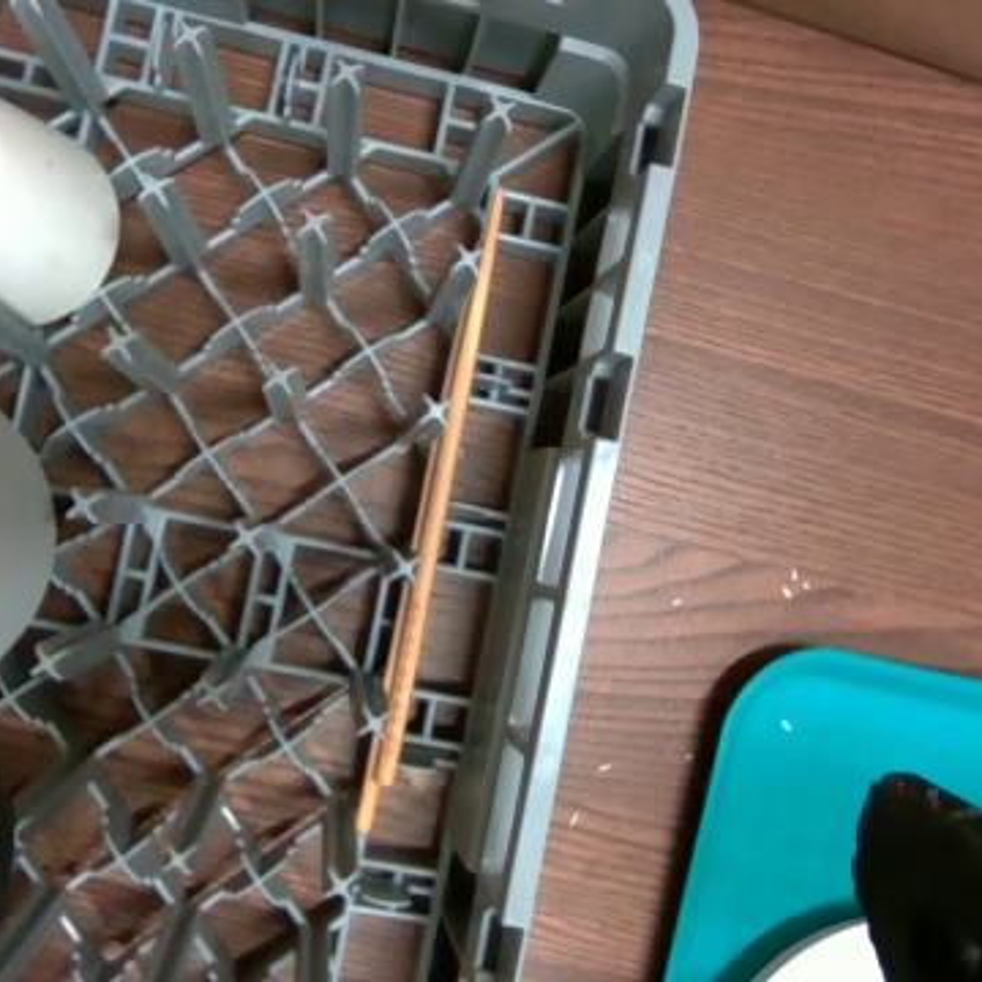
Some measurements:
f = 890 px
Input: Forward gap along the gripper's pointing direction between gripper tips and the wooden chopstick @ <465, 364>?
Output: approx. 25.0 centimetres
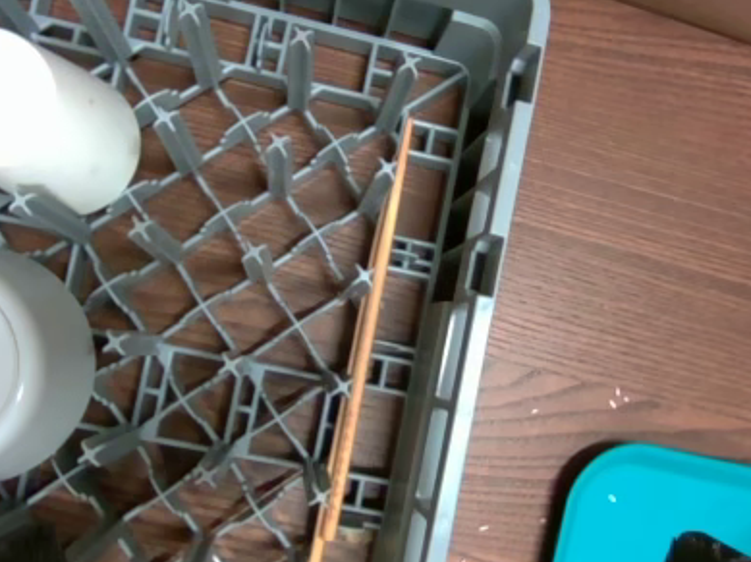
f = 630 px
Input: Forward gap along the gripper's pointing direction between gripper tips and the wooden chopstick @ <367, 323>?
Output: approx. 23.0 centimetres
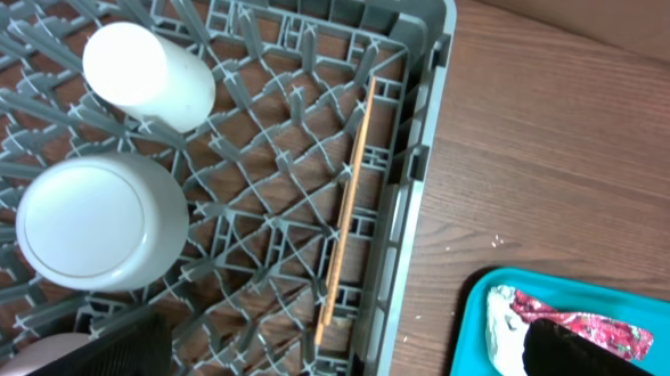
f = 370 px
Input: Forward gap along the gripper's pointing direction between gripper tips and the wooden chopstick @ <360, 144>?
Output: approx. 25.6 centimetres
